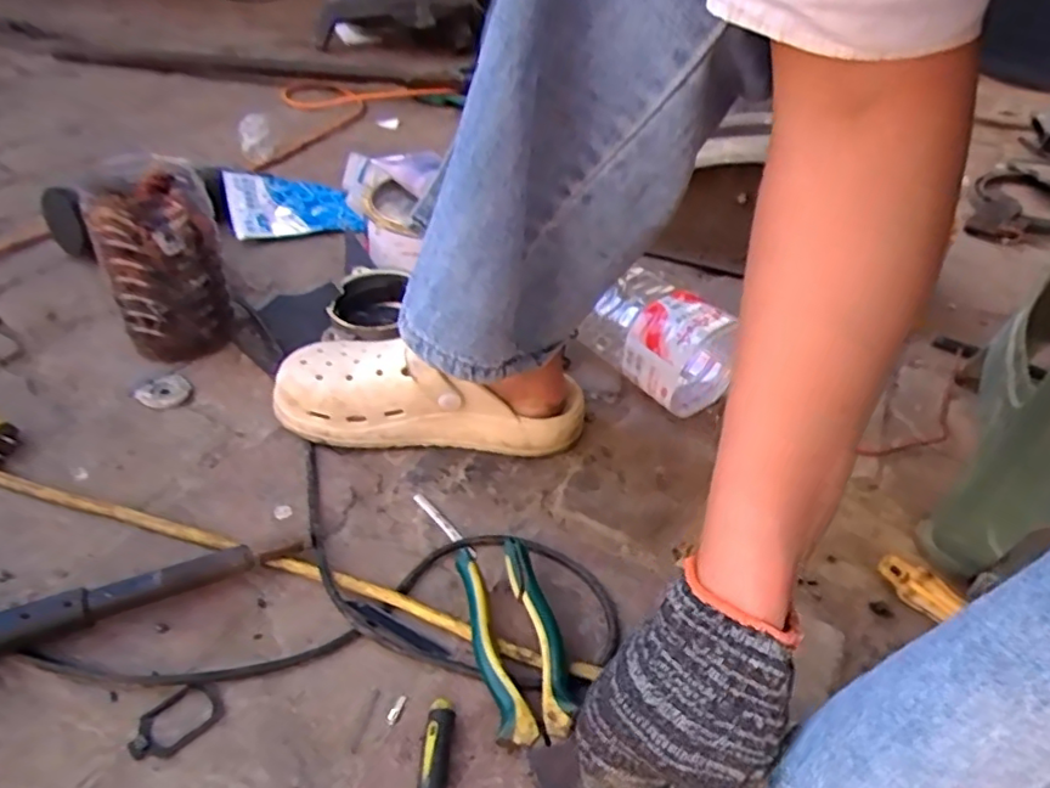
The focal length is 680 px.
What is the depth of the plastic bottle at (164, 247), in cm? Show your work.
Edge pixels: (129, 158), (195, 359)
Actual size ≈ 19.2 cm
Size in pixels = √((195 − 129)² + (359 − 158)²) = 212 px
Depth = focal length × actual size ÷ size in pixels = 680 × 19.2 ÷ 212 = 61.6 cm
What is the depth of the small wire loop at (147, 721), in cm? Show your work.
Edge pixels: (129, 753), (219, 692)
Actual size ≈ 6.2 cm
Size in pixels = √((219 − 129)² + (753 − 692)²) = 109 px
Depth = focal length × actual size ÷ size in pixels = 680 × 6.2 ÷ 109 = 38.7 cm
